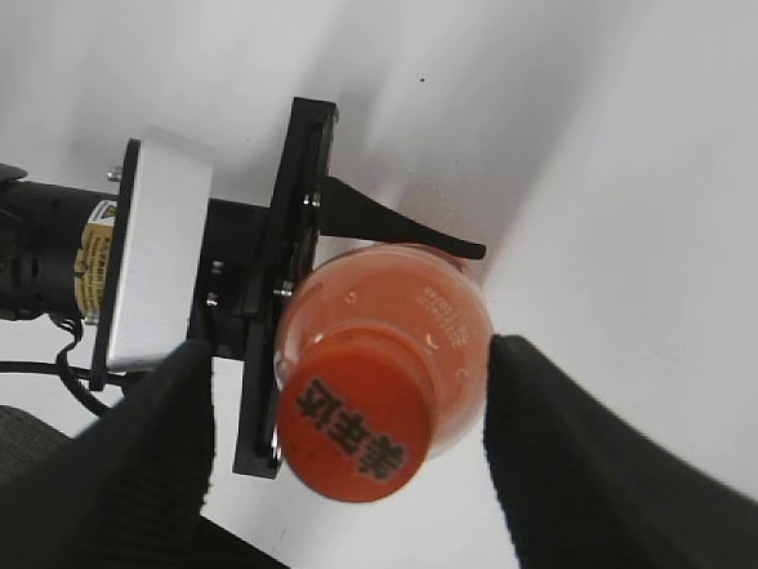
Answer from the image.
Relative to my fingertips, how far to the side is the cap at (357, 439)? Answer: Right 0.001m.
